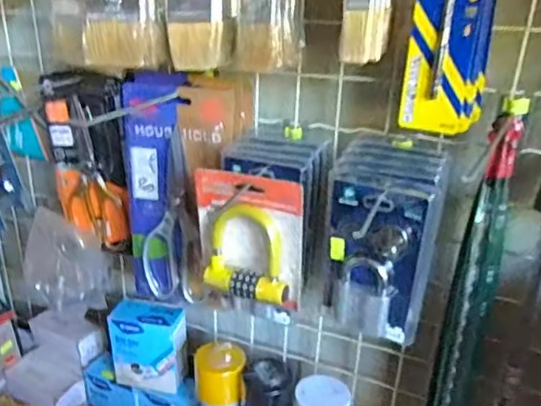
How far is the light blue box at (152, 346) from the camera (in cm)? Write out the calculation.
Opposite edges: (147, 300), (147, 390)
Physical size: about 12.4 cm
Size in the image = 390 - 300 = 90 px
Focal length: about 570 px
Distance from the camera = focal length * physical size / size in the image = 570 * 12.4 / 90 = 78.5 cm
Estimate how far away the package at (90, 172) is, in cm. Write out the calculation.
Opposite edges: (93, 72), (105, 248)
Physical size: about 22.0 cm
Size in the image = sqrt((105 - 93)^2 + (248 - 72)^2) = 176 px
Distance from the camera = focal length * physical size / size in the image = 570 * 22.0 / 176 = 71.2 cm
